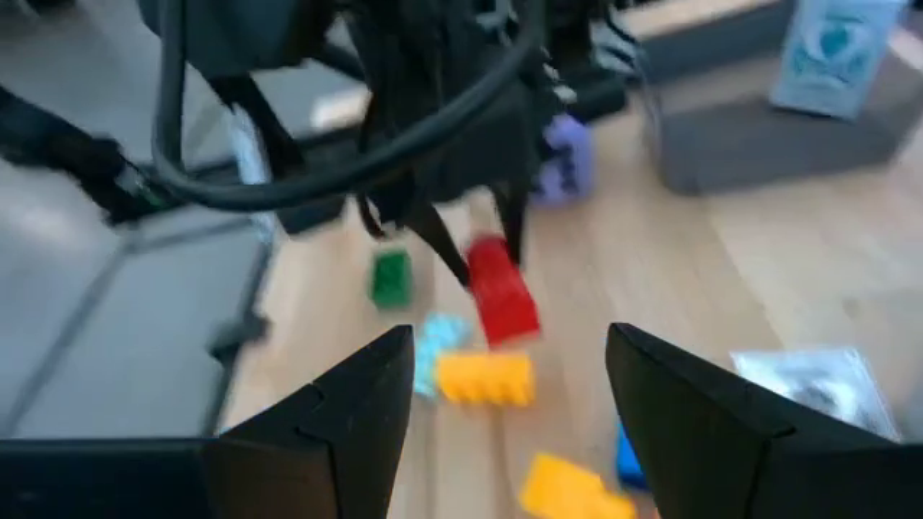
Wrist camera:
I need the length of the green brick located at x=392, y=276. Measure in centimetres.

5.2 centimetres.

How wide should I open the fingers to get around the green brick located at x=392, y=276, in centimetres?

3.5 centimetres.

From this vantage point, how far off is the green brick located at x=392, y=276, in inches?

15.9 inches.

